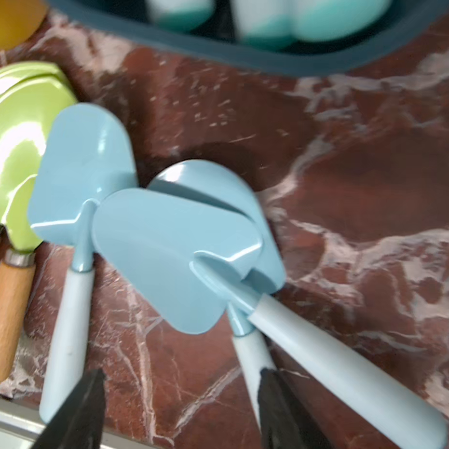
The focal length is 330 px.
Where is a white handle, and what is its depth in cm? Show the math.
Location: (69, 334)
Endpoints: (50, 342), (86, 349)
Size in pixels = √((86 - 50)² + (349 - 342)²) = 37 px
Physical size ≈ 2.3 cm
Distance from the camera = focal length · physical size / size in pixels = 330 · 2.3 / 37 = 20.5 cm
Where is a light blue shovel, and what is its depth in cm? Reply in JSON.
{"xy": [88, 164], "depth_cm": 18.3}
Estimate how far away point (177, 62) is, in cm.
18.0
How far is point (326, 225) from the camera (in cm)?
18.1
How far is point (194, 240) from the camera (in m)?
0.186
